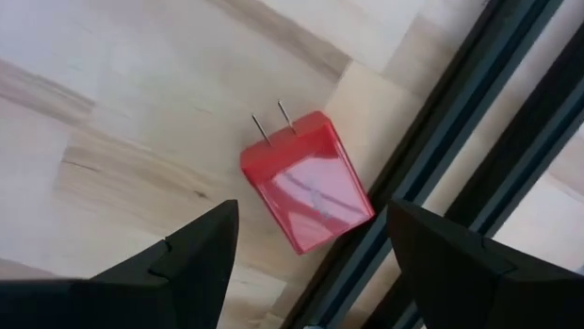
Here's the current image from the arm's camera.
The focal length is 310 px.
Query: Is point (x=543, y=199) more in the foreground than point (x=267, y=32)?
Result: no
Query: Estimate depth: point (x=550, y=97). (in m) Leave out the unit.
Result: 0.161
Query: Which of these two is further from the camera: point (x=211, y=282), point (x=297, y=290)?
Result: point (x=297, y=290)
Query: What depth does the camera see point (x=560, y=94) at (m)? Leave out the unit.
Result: 0.159
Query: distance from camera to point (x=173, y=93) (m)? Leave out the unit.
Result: 0.149
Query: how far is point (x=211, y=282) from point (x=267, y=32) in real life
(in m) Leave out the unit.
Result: 0.115
